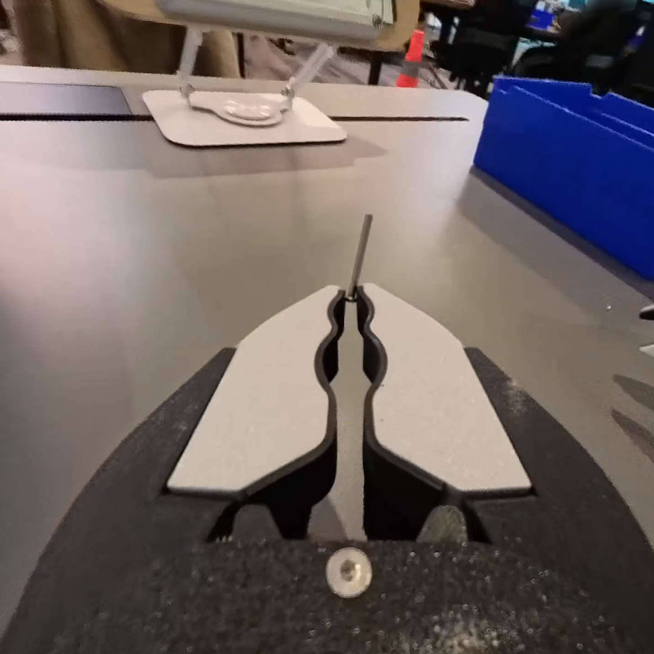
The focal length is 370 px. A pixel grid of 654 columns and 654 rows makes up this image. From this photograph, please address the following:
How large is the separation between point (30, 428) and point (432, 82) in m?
4.24

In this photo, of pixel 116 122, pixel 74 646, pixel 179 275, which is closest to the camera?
pixel 74 646

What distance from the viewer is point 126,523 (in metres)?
0.06

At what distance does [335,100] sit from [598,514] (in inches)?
26.72

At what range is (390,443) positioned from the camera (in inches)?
2.78

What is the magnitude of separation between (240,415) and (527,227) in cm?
41.4

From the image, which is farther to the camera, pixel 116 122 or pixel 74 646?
pixel 116 122

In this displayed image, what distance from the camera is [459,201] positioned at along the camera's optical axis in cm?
40.8

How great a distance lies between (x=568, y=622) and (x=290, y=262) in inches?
10.58

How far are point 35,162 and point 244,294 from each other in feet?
0.80

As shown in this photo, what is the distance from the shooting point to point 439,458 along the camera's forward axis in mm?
67

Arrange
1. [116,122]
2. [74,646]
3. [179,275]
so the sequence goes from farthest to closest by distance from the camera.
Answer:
[116,122], [179,275], [74,646]

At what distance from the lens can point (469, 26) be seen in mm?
2357

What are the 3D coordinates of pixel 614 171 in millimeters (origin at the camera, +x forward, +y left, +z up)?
(333, -281, 153)

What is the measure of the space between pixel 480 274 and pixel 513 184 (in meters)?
0.21

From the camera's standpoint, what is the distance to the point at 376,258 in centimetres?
31.1

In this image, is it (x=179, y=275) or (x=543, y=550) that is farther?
(x=179, y=275)

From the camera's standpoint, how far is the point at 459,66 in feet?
8.40

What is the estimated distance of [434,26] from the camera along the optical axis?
450.6 centimetres

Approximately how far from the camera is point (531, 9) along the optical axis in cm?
231.1

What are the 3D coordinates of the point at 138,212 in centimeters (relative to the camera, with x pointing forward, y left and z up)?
(31.0, 15.1, 9.4)

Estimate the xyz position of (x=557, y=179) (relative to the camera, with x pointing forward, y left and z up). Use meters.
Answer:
(0.388, -0.259, 0.166)

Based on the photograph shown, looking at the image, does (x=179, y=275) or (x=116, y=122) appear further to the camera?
(x=116, y=122)
